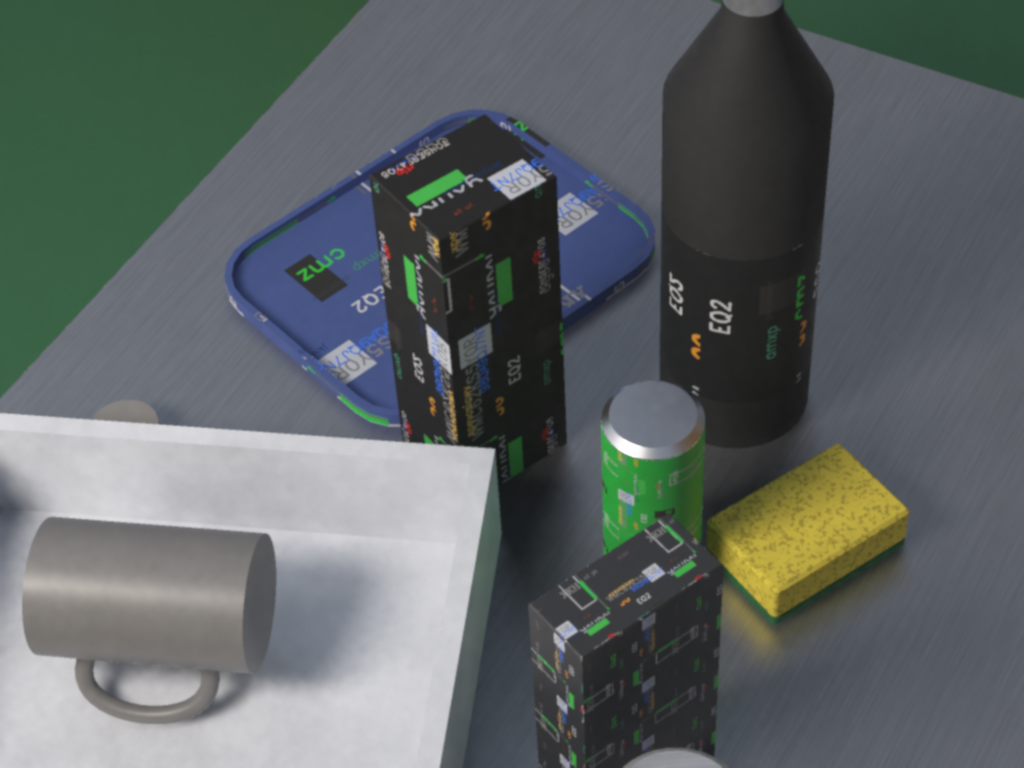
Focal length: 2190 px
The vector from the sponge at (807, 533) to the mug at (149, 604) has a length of 35 centimeters.
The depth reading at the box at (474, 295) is 114 centimeters.
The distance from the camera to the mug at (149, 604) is 110 centimeters.
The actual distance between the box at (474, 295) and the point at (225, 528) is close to 22 centimeters.
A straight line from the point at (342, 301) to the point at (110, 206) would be 107 centimeters long.
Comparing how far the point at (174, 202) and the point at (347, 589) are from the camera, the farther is the point at (174, 202).
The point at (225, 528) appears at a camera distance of 125 centimeters.
